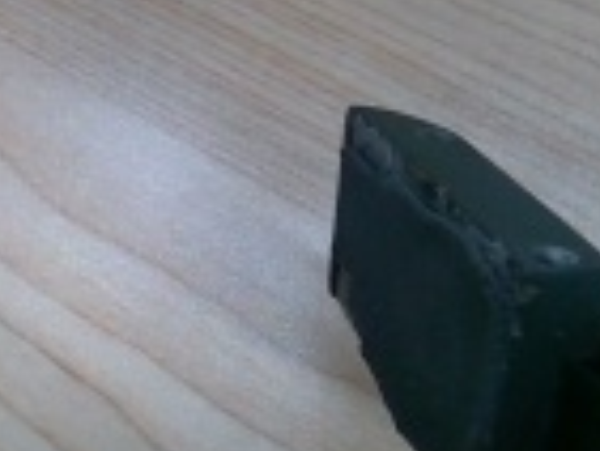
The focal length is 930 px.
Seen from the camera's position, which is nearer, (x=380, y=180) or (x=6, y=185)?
(x=380, y=180)

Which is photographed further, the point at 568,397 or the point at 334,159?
the point at 334,159

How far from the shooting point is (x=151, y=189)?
142 mm

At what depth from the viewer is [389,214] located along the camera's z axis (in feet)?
0.31

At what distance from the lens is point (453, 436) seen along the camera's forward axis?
0.285 ft

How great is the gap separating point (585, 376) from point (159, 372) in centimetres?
6.9

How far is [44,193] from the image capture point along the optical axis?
14.2cm

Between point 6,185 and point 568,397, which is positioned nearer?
point 568,397

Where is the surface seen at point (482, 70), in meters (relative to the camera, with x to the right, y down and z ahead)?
(0.026, -0.023, 0.146)

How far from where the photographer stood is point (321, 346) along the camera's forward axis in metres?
0.14

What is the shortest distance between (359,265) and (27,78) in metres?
0.07

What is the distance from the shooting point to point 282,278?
0.452 feet

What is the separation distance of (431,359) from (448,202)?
1.4cm

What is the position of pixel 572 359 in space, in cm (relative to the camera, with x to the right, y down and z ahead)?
(2.0, 1.0, 8.1)

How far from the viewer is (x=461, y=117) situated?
144 millimetres

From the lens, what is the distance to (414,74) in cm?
14.6

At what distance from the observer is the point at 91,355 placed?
0.14m

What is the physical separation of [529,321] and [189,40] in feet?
0.28

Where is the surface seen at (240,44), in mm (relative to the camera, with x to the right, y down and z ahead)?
(-9, -29, 148)

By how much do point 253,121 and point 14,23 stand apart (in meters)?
0.04
